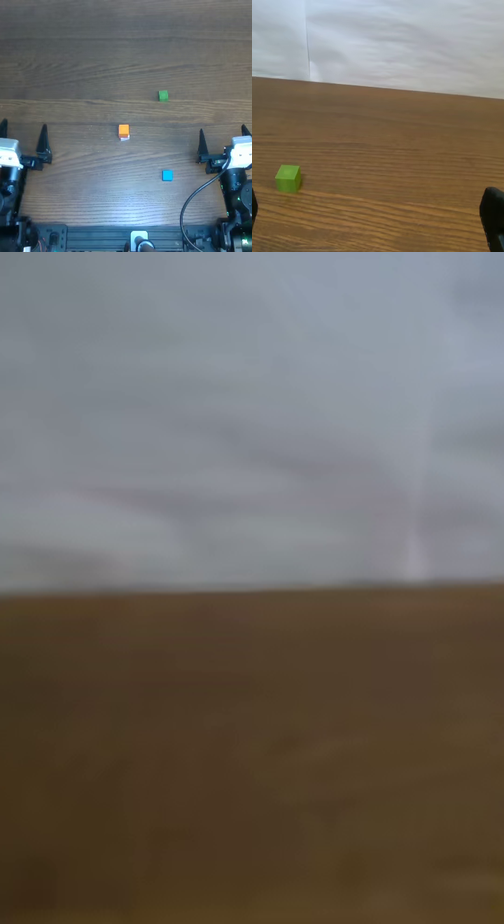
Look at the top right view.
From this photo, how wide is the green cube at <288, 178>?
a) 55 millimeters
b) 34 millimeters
b) 34 millimeters
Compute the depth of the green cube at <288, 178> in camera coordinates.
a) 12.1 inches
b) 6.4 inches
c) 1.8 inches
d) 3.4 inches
a) 12.1 inches
